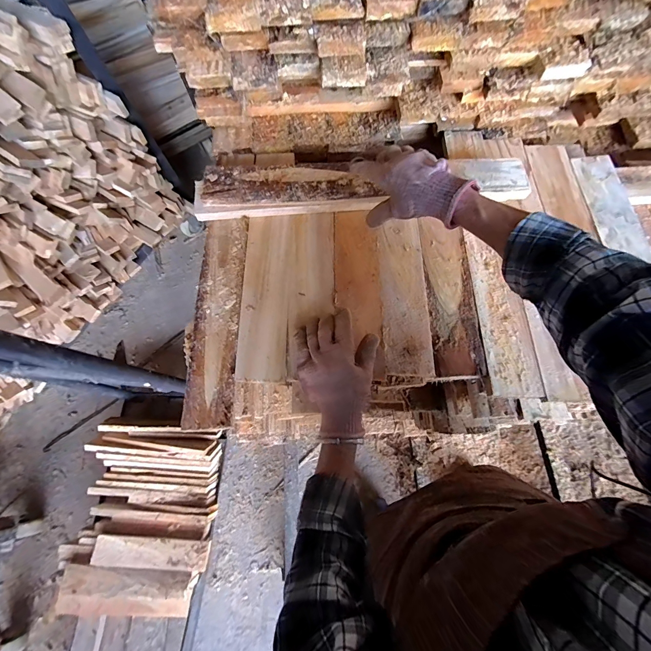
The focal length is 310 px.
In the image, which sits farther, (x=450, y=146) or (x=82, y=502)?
(x=82, y=502)

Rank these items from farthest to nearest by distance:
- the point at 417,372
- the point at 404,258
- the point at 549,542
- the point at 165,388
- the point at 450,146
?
the point at 165,388 > the point at 450,146 > the point at 404,258 > the point at 417,372 > the point at 549,542

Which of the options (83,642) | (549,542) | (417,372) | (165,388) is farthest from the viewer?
(83,642)

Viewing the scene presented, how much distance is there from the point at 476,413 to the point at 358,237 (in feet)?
1.15

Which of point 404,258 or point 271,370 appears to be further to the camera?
point 404,258

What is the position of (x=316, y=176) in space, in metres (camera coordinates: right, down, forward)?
(-0.016, -0.250, 0.514)

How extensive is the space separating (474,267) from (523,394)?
0.677 feet

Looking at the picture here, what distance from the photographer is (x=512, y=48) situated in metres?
0.52

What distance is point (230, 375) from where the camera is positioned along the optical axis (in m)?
0.44

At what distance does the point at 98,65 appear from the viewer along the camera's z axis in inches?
33.04

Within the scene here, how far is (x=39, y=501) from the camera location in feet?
3.79

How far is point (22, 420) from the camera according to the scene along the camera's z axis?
1198mm

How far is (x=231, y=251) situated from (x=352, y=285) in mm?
212

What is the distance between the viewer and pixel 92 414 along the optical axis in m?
1.24

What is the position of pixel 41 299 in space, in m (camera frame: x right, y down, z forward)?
(-0.875, -0.081, 0.945)

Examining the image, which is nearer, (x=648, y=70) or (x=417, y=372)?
(x=417, y=372)

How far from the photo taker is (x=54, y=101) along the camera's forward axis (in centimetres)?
82.3

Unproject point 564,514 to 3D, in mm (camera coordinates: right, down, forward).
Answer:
(198, 157, 255)

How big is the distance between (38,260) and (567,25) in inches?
51.96

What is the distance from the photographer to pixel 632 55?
489mm

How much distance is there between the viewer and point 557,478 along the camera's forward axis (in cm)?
105.4

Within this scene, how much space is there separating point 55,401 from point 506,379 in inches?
61.85

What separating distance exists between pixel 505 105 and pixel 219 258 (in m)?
0.60
